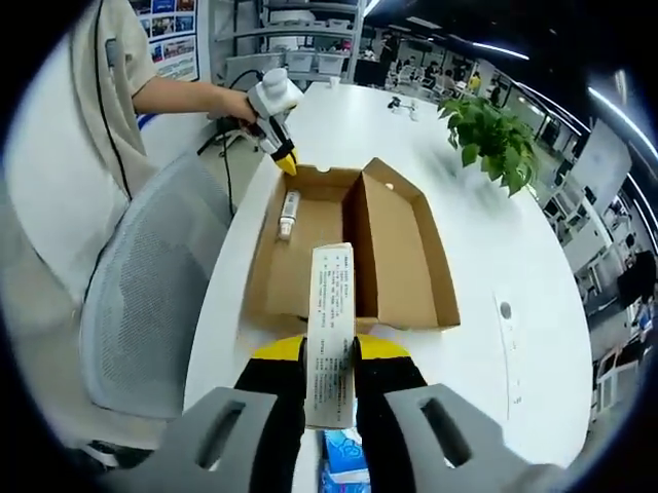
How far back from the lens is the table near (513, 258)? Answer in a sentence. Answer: From the viewpoint of this photo, the table near (513, 258) is 17.1 in away.
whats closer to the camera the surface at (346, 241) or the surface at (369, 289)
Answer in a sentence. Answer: When the surface at (346, 241) and the surface at (369, 289) are compared by distance to the camera, the closer is the surface at (369, 289).
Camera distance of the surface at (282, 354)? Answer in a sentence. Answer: The depth of the surface at (282, 354) is 3.5 in.
